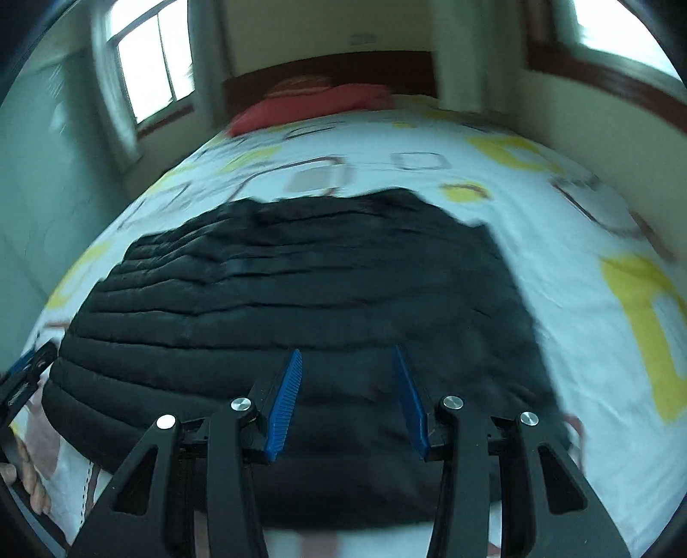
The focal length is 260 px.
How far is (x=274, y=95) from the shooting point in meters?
1.13

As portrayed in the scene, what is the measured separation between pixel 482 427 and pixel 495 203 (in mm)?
387

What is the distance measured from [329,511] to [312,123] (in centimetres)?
119.9

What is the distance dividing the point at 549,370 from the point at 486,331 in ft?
0.23

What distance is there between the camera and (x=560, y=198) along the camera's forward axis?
1.139ft

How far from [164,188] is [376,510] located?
101.4 centimetres

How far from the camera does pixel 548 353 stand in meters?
0.18

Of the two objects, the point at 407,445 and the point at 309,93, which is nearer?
the point at 407,445

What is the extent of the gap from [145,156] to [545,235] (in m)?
2.75

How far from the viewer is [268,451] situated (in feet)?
0.20

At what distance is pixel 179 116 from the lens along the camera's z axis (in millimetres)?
1447

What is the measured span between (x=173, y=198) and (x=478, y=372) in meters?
0.80

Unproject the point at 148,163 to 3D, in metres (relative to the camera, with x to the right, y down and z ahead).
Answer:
(-1.815, -1.147, 1.680)

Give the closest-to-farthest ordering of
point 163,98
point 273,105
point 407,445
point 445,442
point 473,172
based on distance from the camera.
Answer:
point 445,442 → point 407,445 → point 473,172 → point 273,105 → point 163,98

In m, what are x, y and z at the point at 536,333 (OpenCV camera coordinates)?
(0.168, 0.039, 0.194)

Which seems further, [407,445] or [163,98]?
[163,98]

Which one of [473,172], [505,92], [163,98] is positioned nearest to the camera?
[473,172]

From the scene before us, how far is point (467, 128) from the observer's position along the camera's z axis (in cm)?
70.8

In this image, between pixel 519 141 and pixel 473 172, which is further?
pixel 519 141

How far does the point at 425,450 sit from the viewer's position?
0.209ft

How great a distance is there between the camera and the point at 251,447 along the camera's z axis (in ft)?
0.20

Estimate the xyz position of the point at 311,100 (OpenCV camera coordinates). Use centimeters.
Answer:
(-19.4, -95.9, 108.8)

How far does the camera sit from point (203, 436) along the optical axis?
0.205 feet
